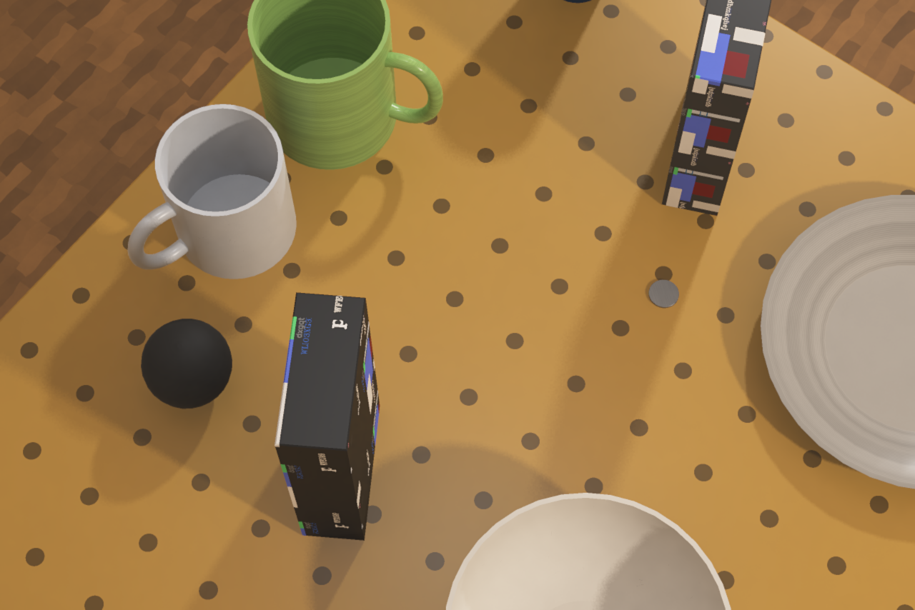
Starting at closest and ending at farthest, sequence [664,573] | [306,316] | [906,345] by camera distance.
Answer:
[306,316] < [664,573] < [906,345]

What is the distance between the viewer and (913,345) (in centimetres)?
109.2

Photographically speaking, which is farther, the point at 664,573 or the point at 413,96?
the point at 413,96

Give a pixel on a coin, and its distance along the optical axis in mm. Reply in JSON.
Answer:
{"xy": [663, 293], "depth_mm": 1110}

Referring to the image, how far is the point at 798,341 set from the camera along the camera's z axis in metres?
1.09

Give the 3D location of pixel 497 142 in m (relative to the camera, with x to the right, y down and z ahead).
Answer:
(0.028, -0.112, 1.160)

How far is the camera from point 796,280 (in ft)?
3.61

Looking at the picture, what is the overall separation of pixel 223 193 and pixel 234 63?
0.92 metres

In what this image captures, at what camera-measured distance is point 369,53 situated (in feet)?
3.81

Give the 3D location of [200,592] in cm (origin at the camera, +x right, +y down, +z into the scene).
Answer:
(-15.7, 17.5, 103.2)

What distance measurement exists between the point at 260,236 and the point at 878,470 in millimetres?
413

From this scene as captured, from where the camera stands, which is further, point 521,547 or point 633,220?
point 633,220

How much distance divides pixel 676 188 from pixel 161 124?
1020mm

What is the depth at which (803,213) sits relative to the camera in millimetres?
1137

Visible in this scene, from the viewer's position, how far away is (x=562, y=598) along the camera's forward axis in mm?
1024

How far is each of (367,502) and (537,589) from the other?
0.12 m

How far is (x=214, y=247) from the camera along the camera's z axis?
107.7 cm

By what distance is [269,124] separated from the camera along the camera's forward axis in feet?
3.49

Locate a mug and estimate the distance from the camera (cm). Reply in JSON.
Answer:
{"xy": [221, 178], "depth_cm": 114.5}
